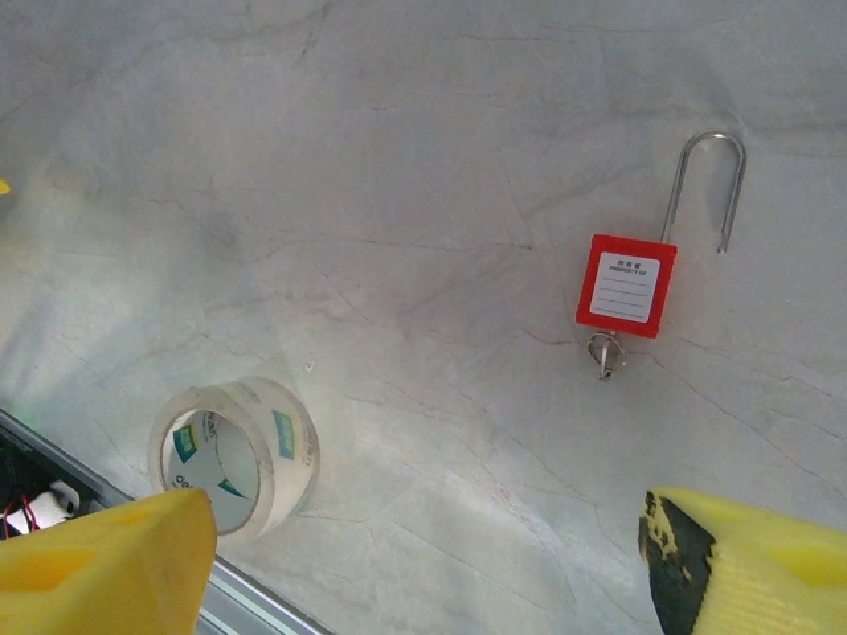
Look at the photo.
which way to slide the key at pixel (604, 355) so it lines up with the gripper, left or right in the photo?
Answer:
Left.
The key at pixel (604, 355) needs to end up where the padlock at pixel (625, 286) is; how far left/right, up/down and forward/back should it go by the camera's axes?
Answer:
Right by 0.8 centimetres, up by 3.3 centimetres, back by 0.6 centimetres.
